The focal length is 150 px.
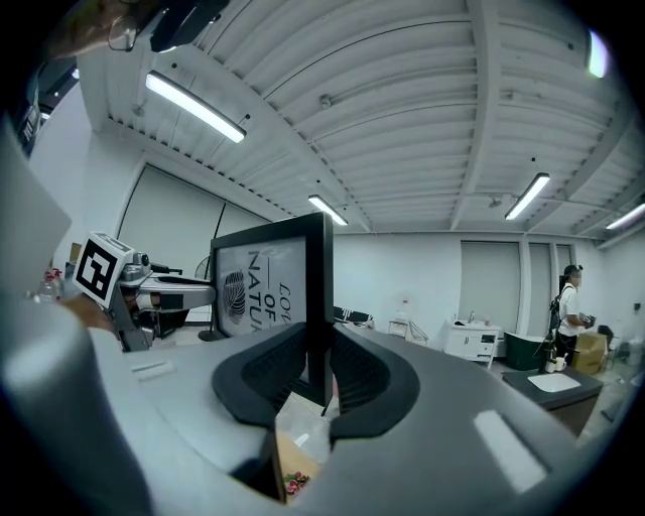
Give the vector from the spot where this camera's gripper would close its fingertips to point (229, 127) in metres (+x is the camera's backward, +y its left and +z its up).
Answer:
(-0.987, 0.904, 1.290)

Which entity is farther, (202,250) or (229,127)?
(202,250)

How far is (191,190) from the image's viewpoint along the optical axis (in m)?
2.331

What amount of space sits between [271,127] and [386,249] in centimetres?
344.7

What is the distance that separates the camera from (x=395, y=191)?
231.5 cm

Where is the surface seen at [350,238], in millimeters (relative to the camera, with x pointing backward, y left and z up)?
(-4301, -808, 431)

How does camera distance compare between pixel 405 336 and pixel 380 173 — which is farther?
pixel 405 336

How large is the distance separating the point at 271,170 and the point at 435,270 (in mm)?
3889

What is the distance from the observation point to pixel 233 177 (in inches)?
101.36

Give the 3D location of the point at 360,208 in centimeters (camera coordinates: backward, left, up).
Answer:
(-311.3, -81.4, 96.5)

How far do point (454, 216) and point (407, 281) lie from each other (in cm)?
172.3

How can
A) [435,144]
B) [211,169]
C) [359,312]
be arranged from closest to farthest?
[435,144] → [211,169] → [359,312]

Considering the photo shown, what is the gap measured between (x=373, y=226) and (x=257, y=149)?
10.143 feet

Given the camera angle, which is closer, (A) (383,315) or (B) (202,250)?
(B) (202,250)

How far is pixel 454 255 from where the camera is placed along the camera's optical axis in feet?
9.103

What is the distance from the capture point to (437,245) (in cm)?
301.8

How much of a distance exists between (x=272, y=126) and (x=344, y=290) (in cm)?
379.3

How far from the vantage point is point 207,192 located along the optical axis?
8.417 feet

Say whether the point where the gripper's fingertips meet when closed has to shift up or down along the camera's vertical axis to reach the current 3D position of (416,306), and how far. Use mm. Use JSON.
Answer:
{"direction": "down", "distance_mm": 1145}

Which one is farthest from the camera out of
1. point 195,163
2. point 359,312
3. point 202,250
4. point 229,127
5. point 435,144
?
point 359,312

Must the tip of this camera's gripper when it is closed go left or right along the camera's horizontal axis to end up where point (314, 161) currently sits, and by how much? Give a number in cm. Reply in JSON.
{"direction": "left", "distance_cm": 8.7}

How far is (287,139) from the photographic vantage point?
4.702 ft

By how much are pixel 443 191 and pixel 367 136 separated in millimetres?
1585

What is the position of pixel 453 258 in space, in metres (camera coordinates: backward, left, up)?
(-2.777, -2.925, -0.117)

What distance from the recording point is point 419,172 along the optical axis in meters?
1.756

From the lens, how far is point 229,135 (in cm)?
119.9

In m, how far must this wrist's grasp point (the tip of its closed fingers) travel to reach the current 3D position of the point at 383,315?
3.826
